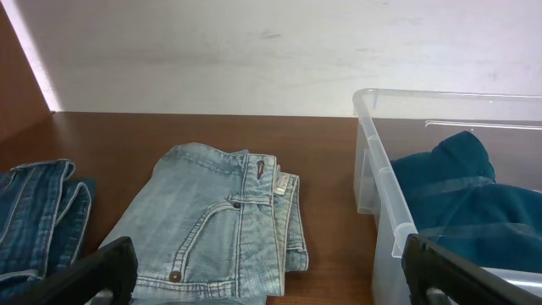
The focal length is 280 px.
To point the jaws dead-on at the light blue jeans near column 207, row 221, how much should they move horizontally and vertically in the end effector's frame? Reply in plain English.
To line the gripper up with the light blue jeans near column 207, row 221 in its own frame, it should move 6.9 centimeters to the left and 12.5 centimeters down.
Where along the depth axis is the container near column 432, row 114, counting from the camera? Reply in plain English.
The depth is 35.3 centimeters.
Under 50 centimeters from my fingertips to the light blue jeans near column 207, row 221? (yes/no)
yes
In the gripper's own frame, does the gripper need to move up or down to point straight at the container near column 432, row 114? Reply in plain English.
In the gripper's own frame, the vertical direction toward the container near column 432, row 114 is down.
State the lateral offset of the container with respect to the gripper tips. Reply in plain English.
20.8 centimeters to the right to line up with the container.
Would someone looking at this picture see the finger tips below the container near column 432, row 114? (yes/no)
Yes.
